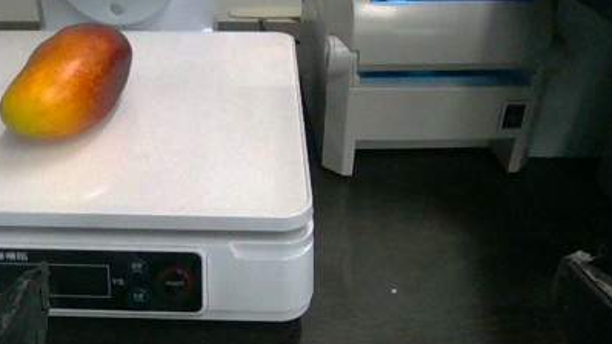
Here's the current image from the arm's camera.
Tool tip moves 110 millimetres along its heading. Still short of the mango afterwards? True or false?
True.
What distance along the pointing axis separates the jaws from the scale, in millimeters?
Counting only the direction the gripper points, the scale is ahead of the jaw tips by 272 millimetres.
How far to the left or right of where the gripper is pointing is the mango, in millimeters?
Lining my fingers up with the mango takes a sideways move of 115 millimetres to the left.
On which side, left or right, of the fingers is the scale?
To center on the scale, the arm must translate left.
